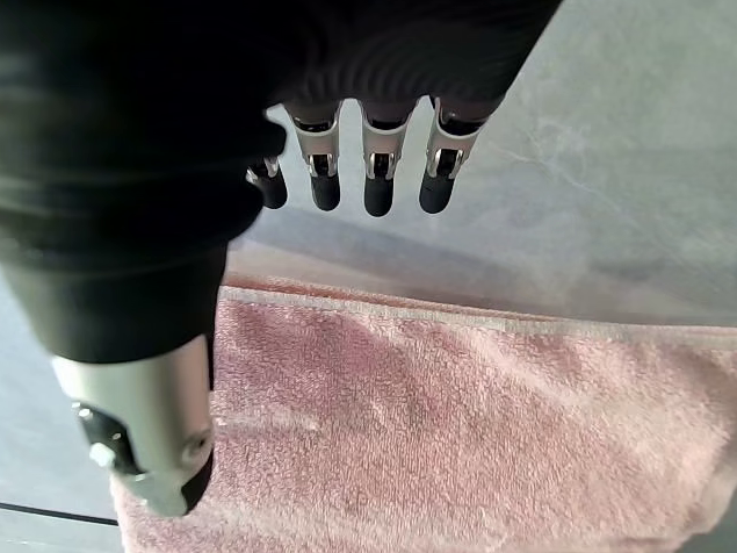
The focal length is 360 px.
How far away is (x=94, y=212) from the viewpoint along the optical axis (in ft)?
0.163

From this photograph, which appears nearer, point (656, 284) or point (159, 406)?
point (159, 406)

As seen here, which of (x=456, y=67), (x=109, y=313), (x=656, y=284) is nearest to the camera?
(x=109, y=313)

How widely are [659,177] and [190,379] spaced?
0.982 feet

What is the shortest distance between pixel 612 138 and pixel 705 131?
0.179 ft

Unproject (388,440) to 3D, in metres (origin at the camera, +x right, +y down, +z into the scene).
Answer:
(0.013, 0.112, 0.245)

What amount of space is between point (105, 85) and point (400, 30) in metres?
0.052

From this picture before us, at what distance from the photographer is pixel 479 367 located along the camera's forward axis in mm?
236

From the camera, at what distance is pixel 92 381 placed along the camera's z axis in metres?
0.063

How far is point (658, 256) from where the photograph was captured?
26.1cm

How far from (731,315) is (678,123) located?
0.137 meters

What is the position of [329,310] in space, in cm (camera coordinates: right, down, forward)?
(-2.7, 2.3, 24.2)

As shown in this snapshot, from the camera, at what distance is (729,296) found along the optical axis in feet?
0.856

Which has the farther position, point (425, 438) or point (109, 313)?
point (425, 438)

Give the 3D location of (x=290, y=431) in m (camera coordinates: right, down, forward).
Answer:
(-0.053, 0.105, 0.239)

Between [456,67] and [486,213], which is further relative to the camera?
[486,213]

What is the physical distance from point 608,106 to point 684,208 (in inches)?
3.36

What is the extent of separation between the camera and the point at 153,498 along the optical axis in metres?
0.078

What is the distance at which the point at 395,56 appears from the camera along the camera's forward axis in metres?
0.078

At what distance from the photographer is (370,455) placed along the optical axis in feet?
0.802

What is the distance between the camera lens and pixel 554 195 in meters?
0.259

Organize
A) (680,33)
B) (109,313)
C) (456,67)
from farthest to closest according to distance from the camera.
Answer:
(680,33), (456,67), (109,313)
